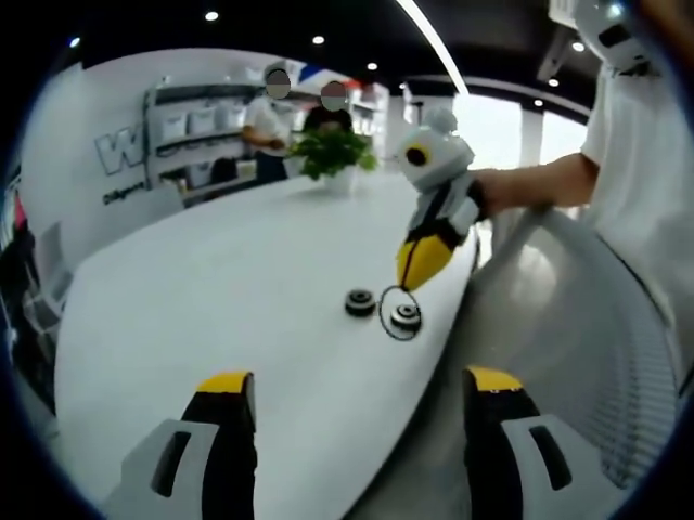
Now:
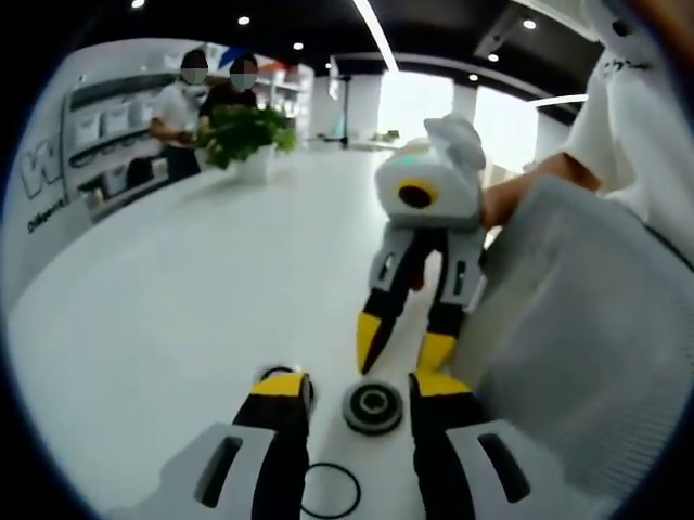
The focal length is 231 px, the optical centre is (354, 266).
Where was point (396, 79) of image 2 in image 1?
[467, 103]
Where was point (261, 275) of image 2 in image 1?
[350, 253]
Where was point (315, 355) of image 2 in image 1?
[379, 292]
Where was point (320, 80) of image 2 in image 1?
[395, 100]
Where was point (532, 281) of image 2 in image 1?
[513, 263]
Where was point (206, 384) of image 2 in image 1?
[312, 298]
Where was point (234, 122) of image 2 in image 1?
[325, 143]
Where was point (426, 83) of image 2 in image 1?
[496, 108]
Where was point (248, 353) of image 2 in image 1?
[340, 287]
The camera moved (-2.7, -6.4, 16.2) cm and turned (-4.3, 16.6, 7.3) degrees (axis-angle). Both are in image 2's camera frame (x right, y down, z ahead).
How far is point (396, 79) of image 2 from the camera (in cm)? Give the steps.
Match in image 1: (467, 103)
Lens distortion: too large to triangulate
Depth by eye ≈ 379.6 cm
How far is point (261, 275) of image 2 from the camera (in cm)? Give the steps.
Match in image 1: (350, 253)
Lens distortion: small
With the camera's turn undone = (350, 253) rotated by (4.3, -16.6, -7.3) degrees = (278, 239)
Parallax in y = 239 - 275 = -36 px
Pixels from centre = 239 - 266 = -27 px
Depth = (focal length * move down - pixels from centre * move ahead) / parallax = (231 * (-6.4) - (-27) * 16.2) / (-36) = (-1478.4 - (-437.4)) / (-36) = -1041 / (-36) = 28.9 cm
